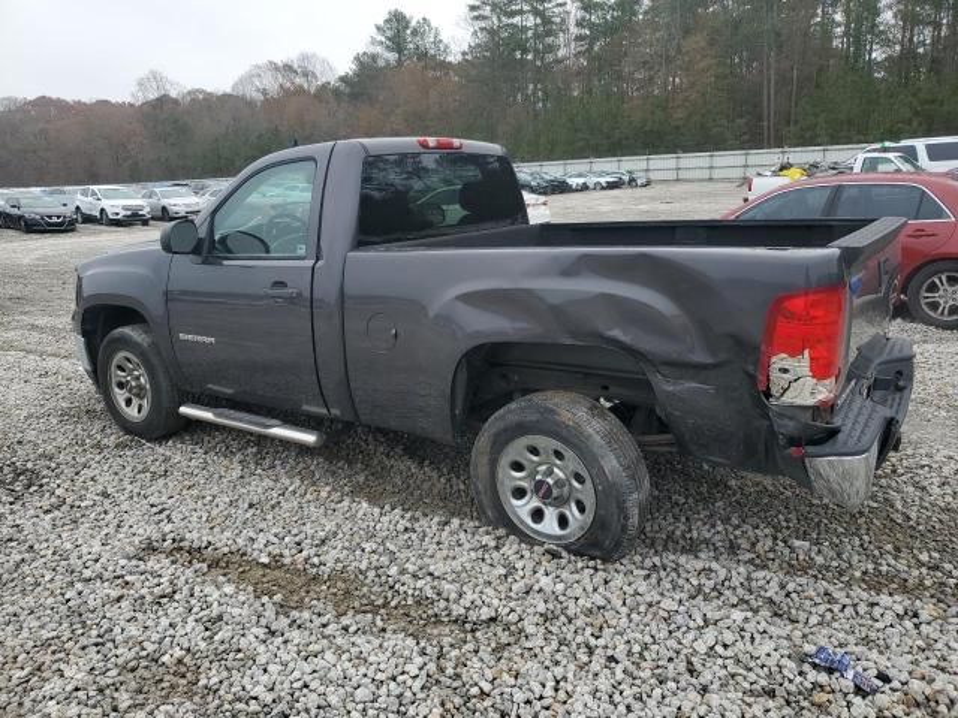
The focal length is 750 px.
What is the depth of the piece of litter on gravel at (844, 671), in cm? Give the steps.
Edges: (813, 651), (879, 688)
Actual size ≈ 27.4 cm
Apparent size = √((879 - 813)² + (688 - 651)²) = 76 px
Distance = focal length · actual size / apparent size = 750 · 27.4 / 76 = 270.4 cm
